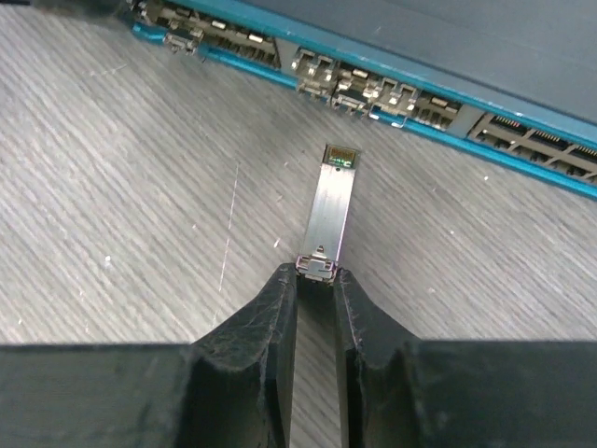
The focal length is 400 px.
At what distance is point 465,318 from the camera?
14.5cm

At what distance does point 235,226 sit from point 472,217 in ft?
0.301

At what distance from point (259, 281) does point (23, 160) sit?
0.111m

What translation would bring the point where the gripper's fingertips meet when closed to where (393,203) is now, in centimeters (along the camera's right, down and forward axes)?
(3.0, -2.8, 0.6)

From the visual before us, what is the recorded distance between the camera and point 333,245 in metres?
0.147

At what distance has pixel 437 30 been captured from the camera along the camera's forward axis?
120mm

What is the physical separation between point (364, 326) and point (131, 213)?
113 millimetres

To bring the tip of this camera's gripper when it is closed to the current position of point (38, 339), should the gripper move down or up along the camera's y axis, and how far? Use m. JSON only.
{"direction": "down", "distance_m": 0.024}

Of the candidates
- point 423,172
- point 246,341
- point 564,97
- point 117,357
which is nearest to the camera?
point 117,357

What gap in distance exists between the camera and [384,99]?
13.3cm

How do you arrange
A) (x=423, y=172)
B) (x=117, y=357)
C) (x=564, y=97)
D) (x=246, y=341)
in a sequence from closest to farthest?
(x=117, y=357)
(x=246, y=341)
(x=564, y=97)
(x=423, y=172)

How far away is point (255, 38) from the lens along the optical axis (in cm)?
14.4

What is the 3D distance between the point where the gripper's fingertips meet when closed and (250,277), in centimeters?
2.5

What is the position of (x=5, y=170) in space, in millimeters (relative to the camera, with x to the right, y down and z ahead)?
(-120, -22, 172)

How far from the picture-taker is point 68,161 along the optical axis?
17.0cm

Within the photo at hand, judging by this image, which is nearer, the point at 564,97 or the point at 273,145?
the point at 564,97

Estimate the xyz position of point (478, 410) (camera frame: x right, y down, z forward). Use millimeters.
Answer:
(14, 14, 30)

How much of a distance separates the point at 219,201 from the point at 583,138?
0.411 ft

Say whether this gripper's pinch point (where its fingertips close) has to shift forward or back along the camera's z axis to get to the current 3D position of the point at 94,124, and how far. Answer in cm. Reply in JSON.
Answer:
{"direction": "forward", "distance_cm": 2.3}

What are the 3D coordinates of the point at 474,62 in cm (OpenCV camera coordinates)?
(5.3, -4.8, 11.8)

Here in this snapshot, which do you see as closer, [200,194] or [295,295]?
[295,295]

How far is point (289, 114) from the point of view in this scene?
0.543 feet

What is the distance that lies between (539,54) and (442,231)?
67mm

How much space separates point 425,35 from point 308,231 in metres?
0.076

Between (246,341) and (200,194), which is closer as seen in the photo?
(246,341)

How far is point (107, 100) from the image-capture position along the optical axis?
0.569ft

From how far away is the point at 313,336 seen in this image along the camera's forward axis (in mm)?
148
